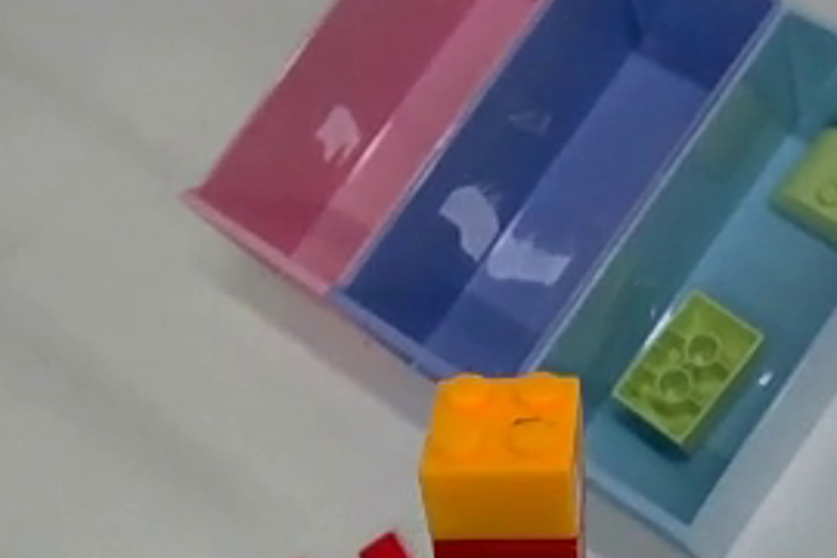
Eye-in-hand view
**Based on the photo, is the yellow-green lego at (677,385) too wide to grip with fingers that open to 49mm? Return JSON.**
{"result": false}

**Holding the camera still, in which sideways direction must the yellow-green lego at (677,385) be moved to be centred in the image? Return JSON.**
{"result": "left"}

